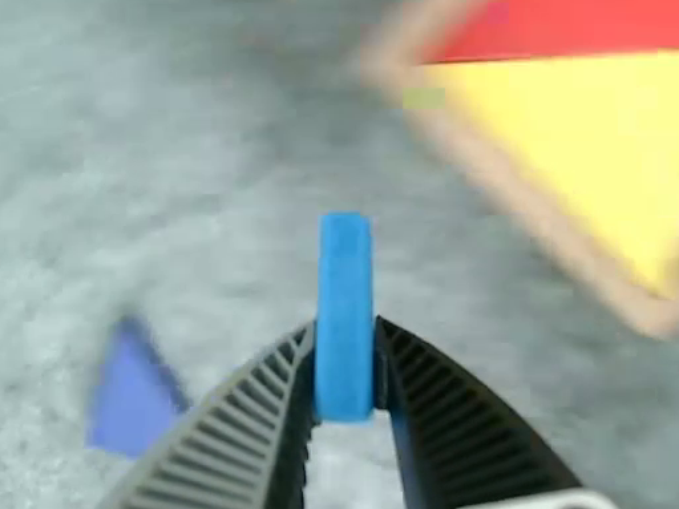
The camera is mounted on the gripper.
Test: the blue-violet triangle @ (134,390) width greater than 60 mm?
no
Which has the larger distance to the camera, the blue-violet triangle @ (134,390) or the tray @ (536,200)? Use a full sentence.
Between the blue-violet triangle @ (134,390) and the tray @ (536,200), the one lying at greater depth is the blue-violet triangle.
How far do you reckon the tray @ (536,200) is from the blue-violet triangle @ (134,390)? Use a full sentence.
Measured point to point, the tray @ (536,200) and the blue-violet triangle @ (134,390) are 14.9 cm apart.
